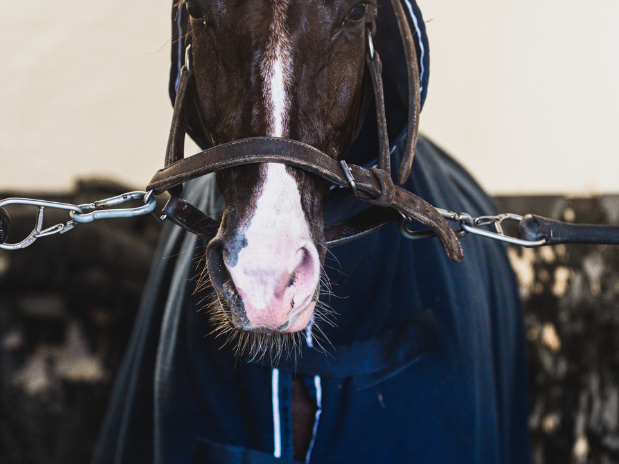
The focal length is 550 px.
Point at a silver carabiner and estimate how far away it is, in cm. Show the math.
Position in the image: (115, 201)
Opposite edges: (69, 215), (156, 201)
Size in pixels = sqrt((156 - 69)^2 + (215 - 201)^2) = 88 px
Actual size: about 8.9 cm
Depth = focal length * actual size / size in pixels = 550 * 8.9 / 88 = 55.6 cm
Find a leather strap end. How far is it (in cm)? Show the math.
Position in the image: (429, 221)
Opposite edges: (395, 188), (462, 255)
Size in pixels = sqrt((462 - 395)^2 + (255 - 188)^2) = 95 px
Actual size: about 10.1 cm
Depth = focal length * actual size / size in pixels = 550 * 10.1 / 95 = 58.5 cm
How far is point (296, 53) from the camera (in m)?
0.553
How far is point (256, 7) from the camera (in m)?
0.557
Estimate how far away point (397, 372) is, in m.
0.702
